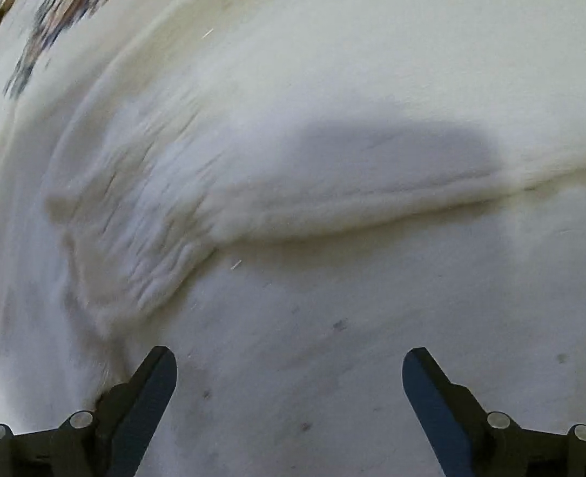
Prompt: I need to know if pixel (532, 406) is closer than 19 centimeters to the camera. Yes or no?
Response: yes

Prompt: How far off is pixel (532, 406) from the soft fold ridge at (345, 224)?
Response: 10.8 centimeters or so.

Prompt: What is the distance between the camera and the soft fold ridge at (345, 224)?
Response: The camera is 12.2 centimeters from the soft fold ridge at (345, 224).

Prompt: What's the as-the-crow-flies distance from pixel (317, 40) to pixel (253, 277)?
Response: ~11.1 centimeters

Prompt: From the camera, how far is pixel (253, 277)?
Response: That's 12.9 centimeters.

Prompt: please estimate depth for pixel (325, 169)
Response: Pixel (325, 169) sits about 12.7 centimeters away.

